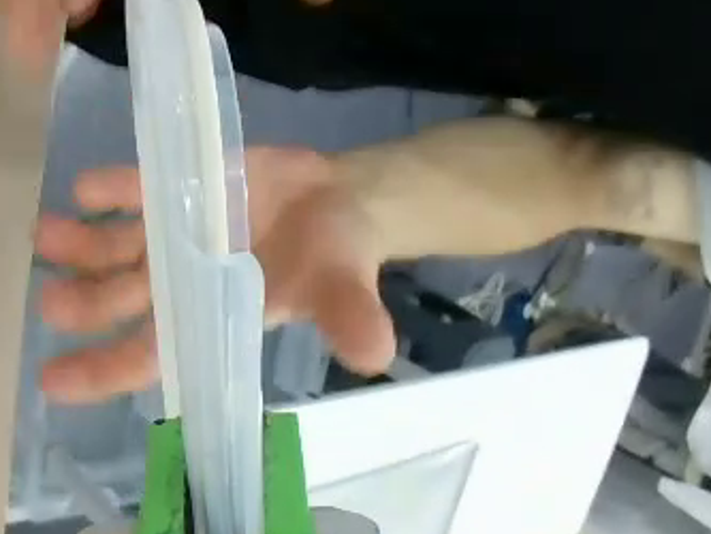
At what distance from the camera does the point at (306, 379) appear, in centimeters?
roughly 210.8 cm
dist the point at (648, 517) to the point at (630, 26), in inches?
roughly 178.0 in
